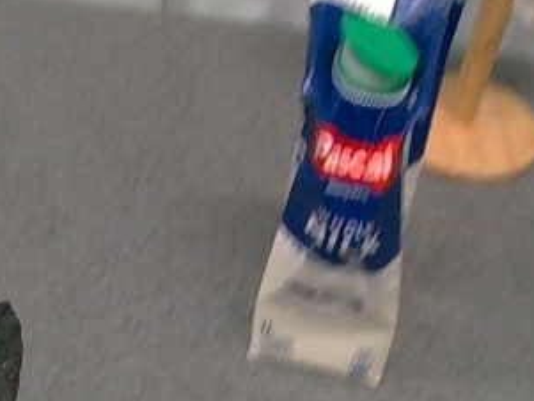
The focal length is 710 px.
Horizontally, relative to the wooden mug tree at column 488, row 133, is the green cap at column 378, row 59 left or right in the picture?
Left.

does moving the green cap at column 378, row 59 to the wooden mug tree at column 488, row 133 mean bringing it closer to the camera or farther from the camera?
Farther.

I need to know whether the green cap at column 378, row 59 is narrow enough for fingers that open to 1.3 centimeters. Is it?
Nope.

